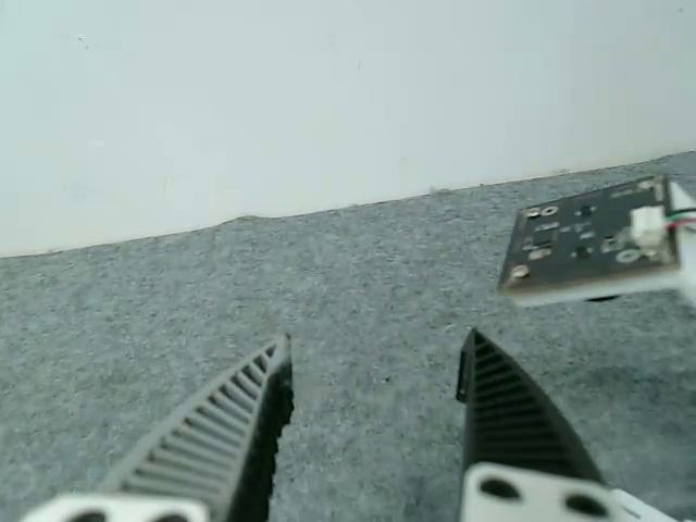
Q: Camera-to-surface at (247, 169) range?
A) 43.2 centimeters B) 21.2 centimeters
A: A) 43.2 centimeters
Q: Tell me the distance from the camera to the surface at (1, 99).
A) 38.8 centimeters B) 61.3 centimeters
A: A) 38.8 centimeters
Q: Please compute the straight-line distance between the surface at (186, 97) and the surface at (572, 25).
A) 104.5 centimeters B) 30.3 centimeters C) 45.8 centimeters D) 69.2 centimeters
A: B) 30.3 centimeters
